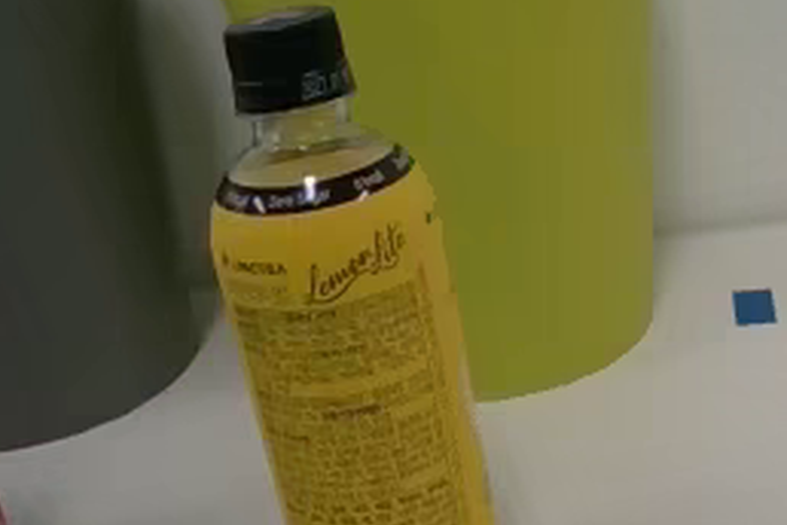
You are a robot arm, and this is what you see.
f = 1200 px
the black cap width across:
29 mm
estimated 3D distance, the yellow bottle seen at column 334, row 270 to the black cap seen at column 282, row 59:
55 mm
